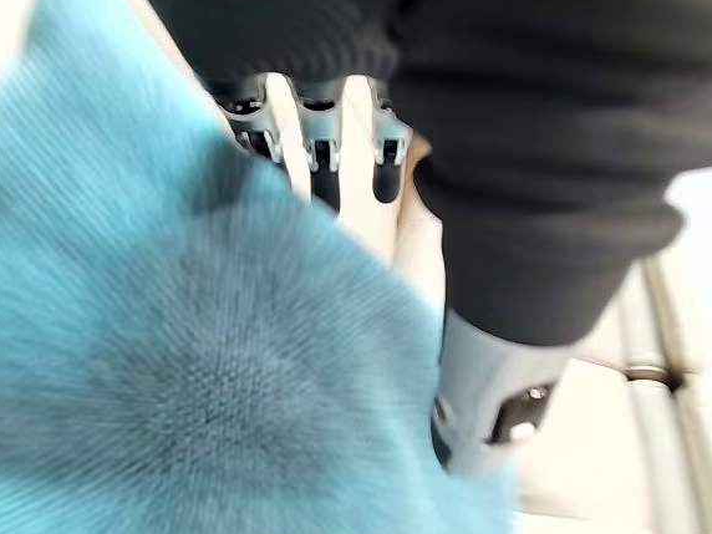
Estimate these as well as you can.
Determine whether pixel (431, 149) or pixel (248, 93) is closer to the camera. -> pixel (431, 149)
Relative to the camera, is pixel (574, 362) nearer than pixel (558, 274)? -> no
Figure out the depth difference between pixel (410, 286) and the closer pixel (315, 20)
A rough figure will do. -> ~70 millimetres
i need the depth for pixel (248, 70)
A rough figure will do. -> ~86 millimetres
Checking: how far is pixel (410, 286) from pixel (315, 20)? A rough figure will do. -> ~89 millimetres
